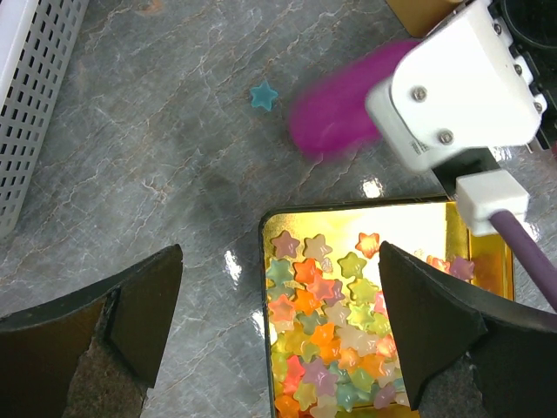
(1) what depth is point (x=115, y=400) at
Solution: about 9.0 centimetres
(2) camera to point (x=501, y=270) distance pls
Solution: about 24.5 centimetres
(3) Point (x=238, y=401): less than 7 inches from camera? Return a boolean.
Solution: false
